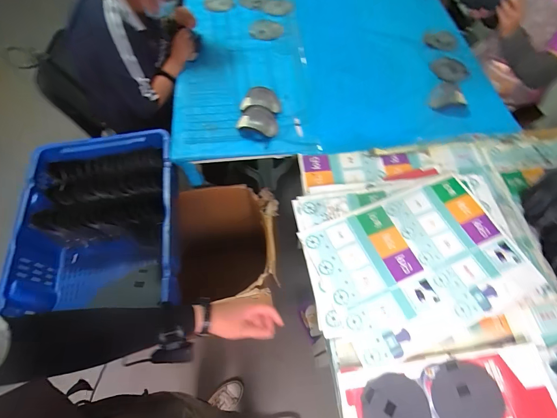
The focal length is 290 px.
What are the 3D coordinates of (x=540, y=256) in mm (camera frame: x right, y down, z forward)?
(742, 135, 790)

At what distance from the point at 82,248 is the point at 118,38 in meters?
0.740

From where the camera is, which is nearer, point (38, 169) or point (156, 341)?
point (156, 341)

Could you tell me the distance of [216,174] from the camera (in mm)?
1843

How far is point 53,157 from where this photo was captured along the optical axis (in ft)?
3.420

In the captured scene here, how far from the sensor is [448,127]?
115.2 centimetres

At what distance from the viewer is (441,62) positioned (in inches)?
49.80

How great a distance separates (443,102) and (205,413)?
4.184ft

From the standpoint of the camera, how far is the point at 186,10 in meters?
1.349

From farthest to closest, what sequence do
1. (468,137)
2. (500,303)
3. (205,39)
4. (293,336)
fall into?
(293,336)
(205,39)
(468,137)
(500,303)

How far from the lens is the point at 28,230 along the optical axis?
958 mm

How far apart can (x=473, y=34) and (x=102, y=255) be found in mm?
2477

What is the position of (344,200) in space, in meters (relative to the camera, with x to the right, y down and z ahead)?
(0.202, -0.026, 0.880)

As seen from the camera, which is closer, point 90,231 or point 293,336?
point 90,231

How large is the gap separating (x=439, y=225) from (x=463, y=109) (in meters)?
0.592

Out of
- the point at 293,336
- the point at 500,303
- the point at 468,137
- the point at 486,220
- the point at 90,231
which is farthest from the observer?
the point at 293,336

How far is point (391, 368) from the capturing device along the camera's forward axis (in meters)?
0.643

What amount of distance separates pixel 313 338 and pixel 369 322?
67.7 cm

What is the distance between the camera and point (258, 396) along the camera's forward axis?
1820 mm

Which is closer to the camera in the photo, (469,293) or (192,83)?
(469,293)

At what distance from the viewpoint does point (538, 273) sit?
76.0 centimetres

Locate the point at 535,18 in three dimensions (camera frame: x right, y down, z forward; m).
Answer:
(1.047, -0.770, 1.180)

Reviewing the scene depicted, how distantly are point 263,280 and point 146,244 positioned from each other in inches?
14.70
